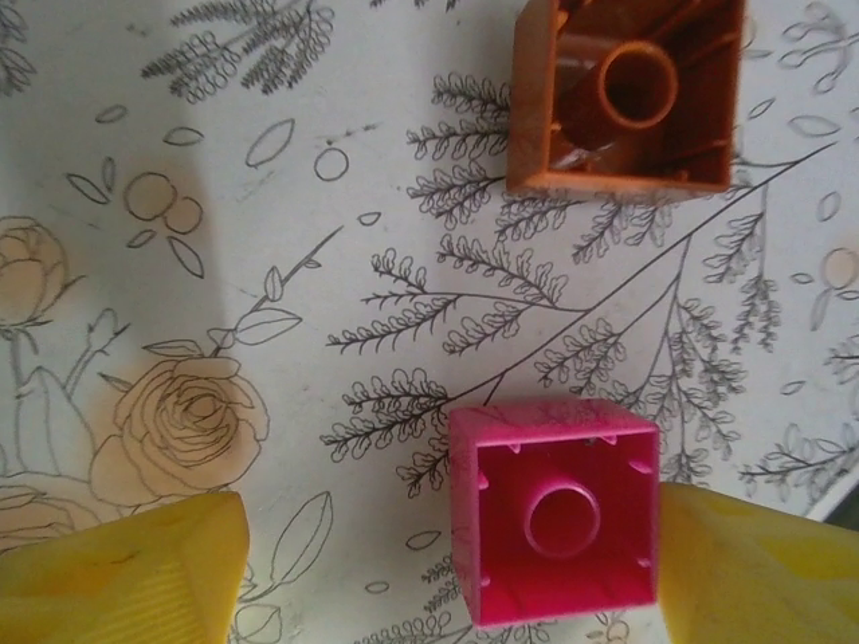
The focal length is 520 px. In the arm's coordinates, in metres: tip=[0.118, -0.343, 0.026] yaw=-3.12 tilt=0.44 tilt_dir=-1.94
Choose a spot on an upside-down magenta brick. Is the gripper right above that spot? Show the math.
Upside-down magenta brick: at (557, 509)
Going straight down, the gripper lands at: (444, 514)
Gap right in the image ≈ 0.019 m
Gap up in the image ≈ 0.001 m
Image right, in the arm's axes = (cos(yaw), sin(yaw)) = (cos(-3.12), sin(-3.12)) = (-1.000, -0.022)
Image up, in the arm's axes = (-sin(yaw), cos(yaw)) = (0.022, -1.000)
Move = gap right × image right + gap up × image up = 0.019 × (-1.000, -0.022) + 0.001 × (0.022, -1.000) = (-0.019, -0.001) m
Goal = tip + move = (0.118, -0.343) + (-0.019, -0.001) = (0.099, -0.344) m
Length of the move = √((-0.019)² + (-0.001)²) = 0.019 m
Lined up (within 0.02 m)? 0.019 < 0.02, so yes
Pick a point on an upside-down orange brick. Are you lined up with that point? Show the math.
Upside-down orange brick: at (626, 95)
Going straight down, the gripper lands at: (444, 514)
Gap right in the image ≈ 0.033 m
Gap up in the image ≈ 0.073 m
Image right, in the arm's axes = (cos(yaw), sin(yaw)) = (cos(-3.12), sin(-3.12)) = (-1.000, -0.022)
Image up, in the arm's axes = (-sin(yaw), cos(yaw)) = (0.022, -1.000)
Move = gap right × image right + gap up × image up = 0.033 × (-1.000, -0.022) + 0.073 × (0.022, -1.000) = (-0.031, -0.074) m
Goal = tip + move = (0.118, -0.343) + (-0.031, -0.074) = (0.087, -0.417) m
Length of the move = √((-0.031)² + (-0.074)²) = 0.080 m
Lined up (within 0.02 m)? 0.080 ≥ 0.02, so no
